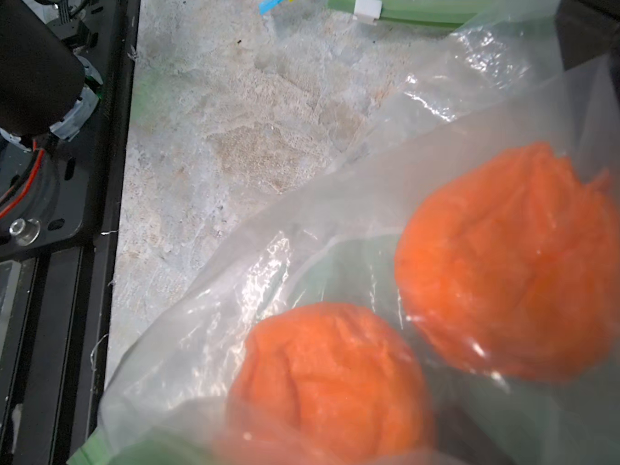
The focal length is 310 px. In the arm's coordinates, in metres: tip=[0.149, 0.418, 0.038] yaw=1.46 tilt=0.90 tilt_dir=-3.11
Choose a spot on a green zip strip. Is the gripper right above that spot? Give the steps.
Green zip strip: pixel (433, 12)
Spot straight below the gripper: (323, 413)
Offset right in the image ≈ 0.065 m
Offset up in the image ≈ 0.184 m
Image right, in the arm's axes = (cos(yaw), sin(yaw)) = (cos(1.46), sin(1.46)) = (0.111, 0.994)
Image up, in the arm's axes = (-sin(yaw), cos(yaw)) = (-0.994, 0.111)
Move = offset right × image right + offset up × image up = 0.065 × (0.111, 0.994) + 0.184 × (-0.994, 0.111) = (-0.176, 0.085) m
Goal = tip + move = (0.149, 0.418) + (-0.176, 0.085) = (-0.027, 0.503) m
Length of the move = √((-0.176)² + 0.085²) = 0.195 m
Lined up (within 0.02 m)? 0.195 ≥ 0.02, so no
